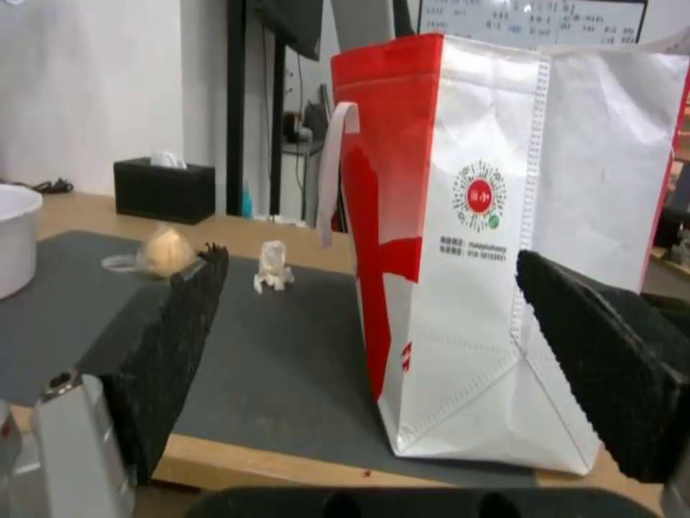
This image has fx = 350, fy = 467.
the surface at [147, 305] vs the bag @ [489, 237] farther - the bag @ [489, 237]
the surface at [384, 475] vs the surface at [57, 155] farther - the surface at [57, 155]
the surface at [236, 134] vs the surface at [565, 134] farther - the surface at [236, 134]
the surface at [86, 431] vs the surface at [281, 250] farther - the surface at [281, 250]
estimated 3D distance, the surface at [236, 134] to the bag @ [489, 237] - 917 mm
point-to-point distance the surface at [57, 155]–the surface at [147, 305] - 1161 mm
